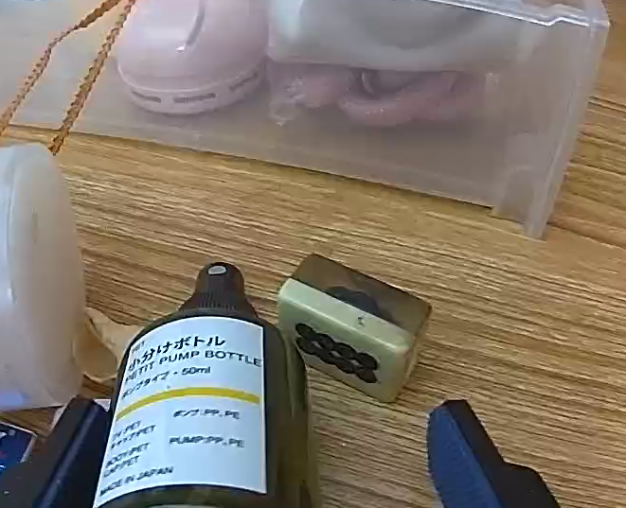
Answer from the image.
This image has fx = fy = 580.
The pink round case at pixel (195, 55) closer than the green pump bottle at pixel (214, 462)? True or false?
False.
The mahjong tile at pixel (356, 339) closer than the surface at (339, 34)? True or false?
True.
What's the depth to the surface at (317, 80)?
17 centimetres.
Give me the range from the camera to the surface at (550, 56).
14 centimetres.
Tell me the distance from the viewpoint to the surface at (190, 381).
9 centimetres.
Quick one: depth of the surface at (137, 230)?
18 centimetres.
